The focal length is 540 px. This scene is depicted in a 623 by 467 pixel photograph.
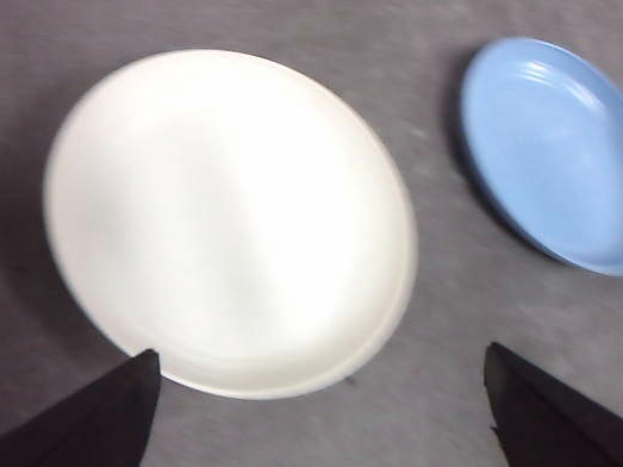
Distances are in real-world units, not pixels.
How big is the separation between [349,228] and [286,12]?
17.0 centimetres

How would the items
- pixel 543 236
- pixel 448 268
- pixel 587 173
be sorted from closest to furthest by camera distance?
1. pixel 448 268
2. pixel 543 236
3. pixel 587 173

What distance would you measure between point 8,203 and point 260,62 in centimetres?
16.3

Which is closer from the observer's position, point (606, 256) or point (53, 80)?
point (53, 80)

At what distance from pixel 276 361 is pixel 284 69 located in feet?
0.591

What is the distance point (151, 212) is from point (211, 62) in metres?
0.099

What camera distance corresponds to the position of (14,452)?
3.21 inches

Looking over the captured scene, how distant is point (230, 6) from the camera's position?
37.6cm

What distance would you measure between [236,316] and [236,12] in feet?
0.699

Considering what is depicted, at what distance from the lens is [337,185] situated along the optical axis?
0.352 meters

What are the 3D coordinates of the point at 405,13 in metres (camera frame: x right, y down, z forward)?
(0.077, -0.179, 0.441)

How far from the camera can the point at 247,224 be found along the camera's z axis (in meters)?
0.323

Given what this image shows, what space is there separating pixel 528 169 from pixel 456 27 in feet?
0.450

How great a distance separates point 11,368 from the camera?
255 millimetres

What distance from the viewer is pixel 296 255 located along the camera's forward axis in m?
0.328

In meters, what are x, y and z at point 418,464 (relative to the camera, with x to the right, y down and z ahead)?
(0.062, 0.133, 0.313)

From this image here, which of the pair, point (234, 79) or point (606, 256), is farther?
point (606, 256)

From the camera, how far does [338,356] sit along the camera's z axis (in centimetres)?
29.7

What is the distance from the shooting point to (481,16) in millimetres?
477

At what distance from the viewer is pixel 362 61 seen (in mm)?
405

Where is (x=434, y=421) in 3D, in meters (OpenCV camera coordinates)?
(0.074, 0.113, 0.326)

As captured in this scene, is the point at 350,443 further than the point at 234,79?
No

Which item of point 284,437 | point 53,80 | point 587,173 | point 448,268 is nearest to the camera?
point 284,437
